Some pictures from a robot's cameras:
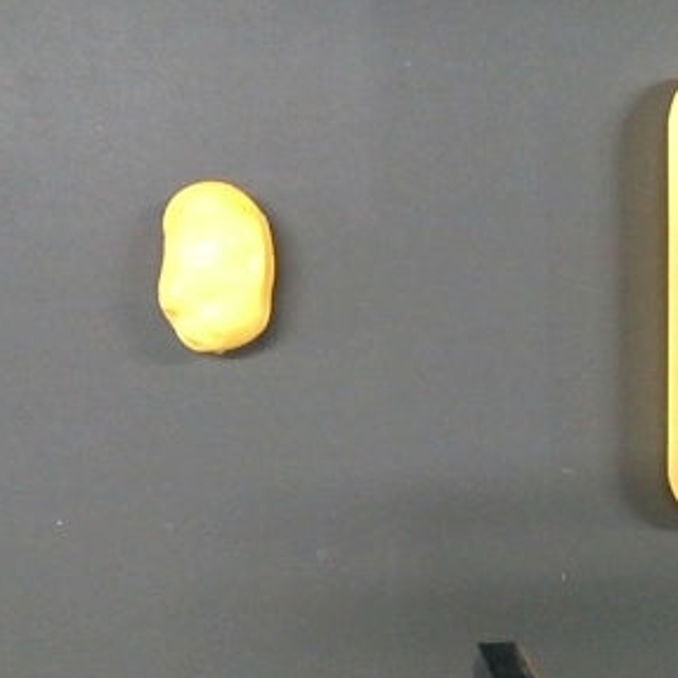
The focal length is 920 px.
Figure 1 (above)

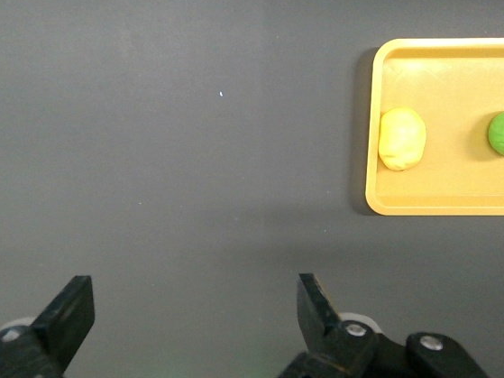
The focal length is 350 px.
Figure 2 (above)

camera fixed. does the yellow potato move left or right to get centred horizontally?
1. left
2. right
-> 1
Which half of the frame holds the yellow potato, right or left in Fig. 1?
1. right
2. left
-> 2
